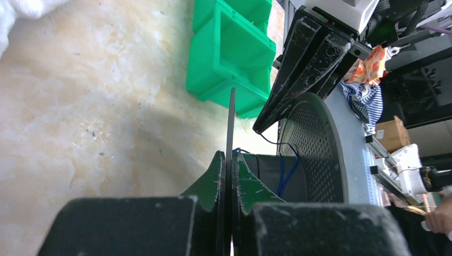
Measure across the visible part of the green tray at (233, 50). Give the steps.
True size: about 14.6 cm
Opposite edges: (210, 99), (256, 27)
Size in the image = sqrt((256 - 210)^2 + (99 - 27)^2) = 85 px
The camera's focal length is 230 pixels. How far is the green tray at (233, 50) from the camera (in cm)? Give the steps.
Depth = focal length * true size / size in the image = 230 * 14.6 / 85 = 39.5 cm
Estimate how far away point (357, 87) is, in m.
0.88
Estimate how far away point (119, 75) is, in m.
0.28
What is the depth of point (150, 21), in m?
0.34
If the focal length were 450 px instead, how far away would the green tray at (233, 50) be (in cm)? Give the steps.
Depth = focal length * true size / size in the image = 450 * 14.6 / 85 = 77.3 cm
